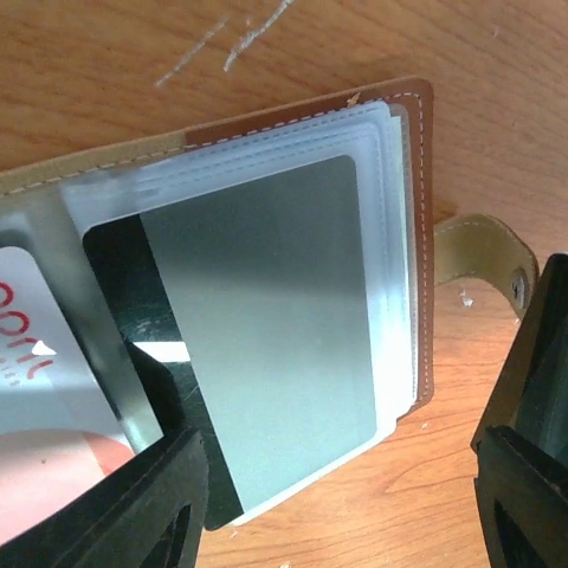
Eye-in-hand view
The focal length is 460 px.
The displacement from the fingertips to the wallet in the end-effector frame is 0.020 meters to the left, 0.036 meters up and 0.013 meters forward.
